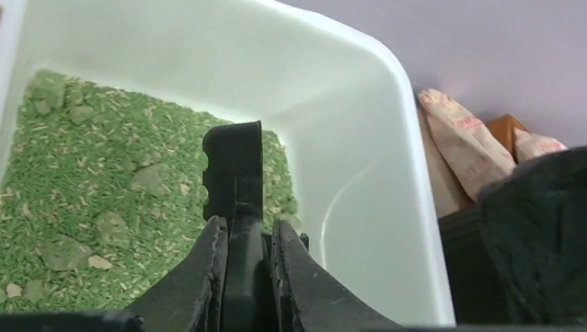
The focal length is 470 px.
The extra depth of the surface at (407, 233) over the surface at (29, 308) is 3.0 inches.
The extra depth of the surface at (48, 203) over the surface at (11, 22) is 4.1 inches.
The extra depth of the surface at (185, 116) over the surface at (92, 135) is 2.5 inches.
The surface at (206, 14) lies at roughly 13.4 inches from the camera.
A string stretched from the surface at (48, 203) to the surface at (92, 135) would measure 2.6 inches.
